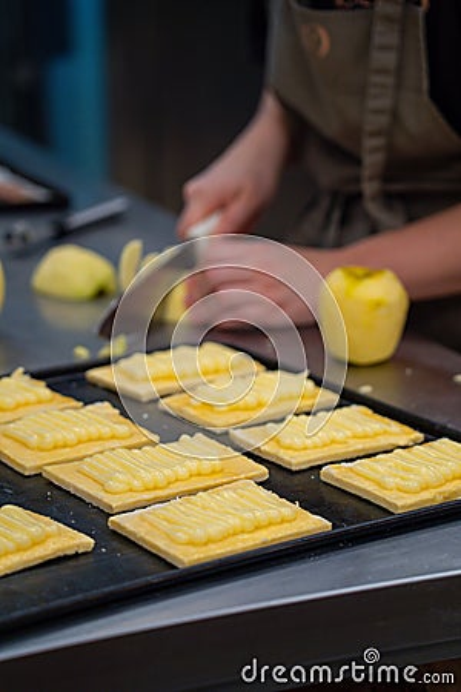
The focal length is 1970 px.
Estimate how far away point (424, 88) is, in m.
1.609
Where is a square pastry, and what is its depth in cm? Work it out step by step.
Location: (154, 472)
Opposite edges: (45, 477), (265, 466)
Apparent size = √((265 - 45)² + (477 - 466)²) = 220 px
Physical size ≈ 14.2 cm
Depth = focal length · physical size / apparent size = 1970 · 14.2 / 220 = 127.2 cm
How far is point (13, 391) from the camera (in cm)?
140.5
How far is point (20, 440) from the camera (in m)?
1.316
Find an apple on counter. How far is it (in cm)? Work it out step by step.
Location: (363, 312)
Opposite edges: (358, 266), (368, 363)
Apparent size = √((368 - 358)² + (363 - 266)²) = 98 px
Physical size ≈ 7.6 cm
Depth = focal length · physical size / apparent size = 1970 · 7.6 / 98 = 152.8 cm
